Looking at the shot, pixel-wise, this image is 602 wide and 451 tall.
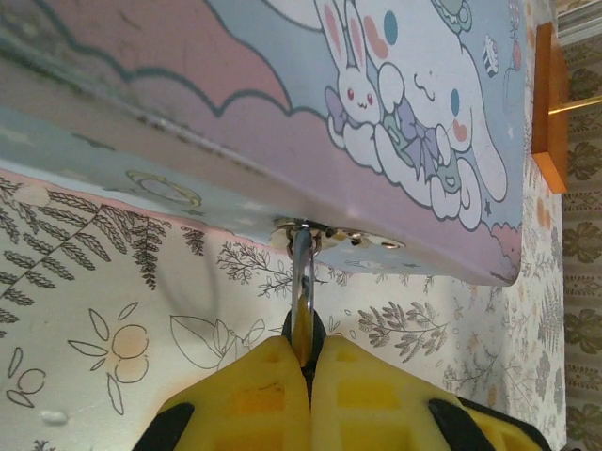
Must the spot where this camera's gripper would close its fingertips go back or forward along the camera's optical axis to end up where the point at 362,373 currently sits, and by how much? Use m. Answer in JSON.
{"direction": "back", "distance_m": 0.020}

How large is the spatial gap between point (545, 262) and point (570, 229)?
0.190 meters

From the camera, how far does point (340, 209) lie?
0.068 metres

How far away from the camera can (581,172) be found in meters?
0.620

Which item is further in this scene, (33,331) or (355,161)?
(33,331)

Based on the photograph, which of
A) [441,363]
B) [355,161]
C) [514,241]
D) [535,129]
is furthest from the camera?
[535,129]

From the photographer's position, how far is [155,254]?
0.380 ft

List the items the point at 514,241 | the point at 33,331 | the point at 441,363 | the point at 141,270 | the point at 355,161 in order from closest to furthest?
the point at 355,161 < the point at 33,331 < the point at 141,270 < the point at 514,241 < the point at 441,363

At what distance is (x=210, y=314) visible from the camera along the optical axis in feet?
0.422

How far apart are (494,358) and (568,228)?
41.5 centimetres

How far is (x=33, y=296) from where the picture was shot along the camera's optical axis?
93mm

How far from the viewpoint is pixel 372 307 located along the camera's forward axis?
19.7 centimetres

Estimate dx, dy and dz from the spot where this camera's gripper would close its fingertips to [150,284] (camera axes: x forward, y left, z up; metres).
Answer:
(0.020, 0.050, 0.016)

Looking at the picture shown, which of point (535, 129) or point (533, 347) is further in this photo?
point (535, 129)

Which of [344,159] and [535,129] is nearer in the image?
[344,159]

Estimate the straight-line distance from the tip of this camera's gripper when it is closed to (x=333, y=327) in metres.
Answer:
0.082

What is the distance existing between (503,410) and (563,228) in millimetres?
416

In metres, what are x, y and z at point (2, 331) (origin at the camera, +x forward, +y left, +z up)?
(0.088, 0.073, -0.026)

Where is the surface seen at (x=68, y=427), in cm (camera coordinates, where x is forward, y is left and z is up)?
(9.7, 6.3, -5.4)

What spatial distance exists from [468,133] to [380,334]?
0.419 feet

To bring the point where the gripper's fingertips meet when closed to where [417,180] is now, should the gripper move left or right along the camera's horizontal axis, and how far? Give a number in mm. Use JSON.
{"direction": "right", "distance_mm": 25}

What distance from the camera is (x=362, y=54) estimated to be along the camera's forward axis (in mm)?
74

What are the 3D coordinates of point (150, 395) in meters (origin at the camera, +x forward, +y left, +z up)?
(0.112, 0.047, -0.052)

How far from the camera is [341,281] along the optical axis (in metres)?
0.181

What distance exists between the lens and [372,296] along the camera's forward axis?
0.649 ft

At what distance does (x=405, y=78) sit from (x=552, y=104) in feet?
1.712
